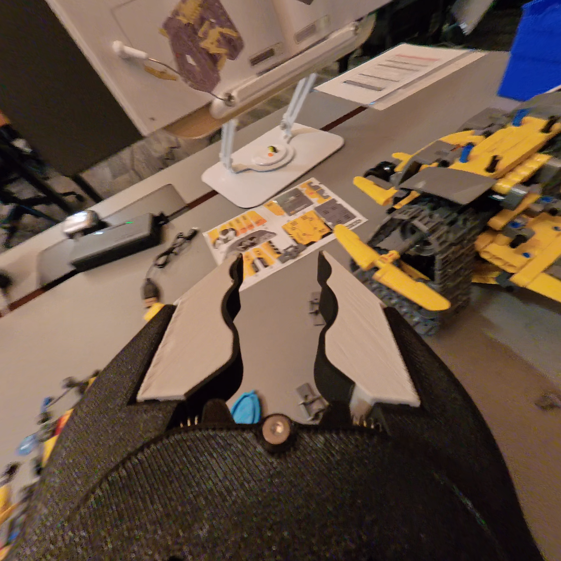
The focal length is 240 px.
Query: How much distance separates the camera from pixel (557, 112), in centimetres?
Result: Close to 14.7 cm.
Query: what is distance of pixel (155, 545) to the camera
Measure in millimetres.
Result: 38 mm, roughly.
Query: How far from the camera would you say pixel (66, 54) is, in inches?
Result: Estimated at 7.3 in.
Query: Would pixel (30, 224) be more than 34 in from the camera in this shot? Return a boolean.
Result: True
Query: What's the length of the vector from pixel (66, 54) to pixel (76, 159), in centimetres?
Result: Just about 7.6 cm.
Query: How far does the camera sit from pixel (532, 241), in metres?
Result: It's roughly 0.158 m from the lens.
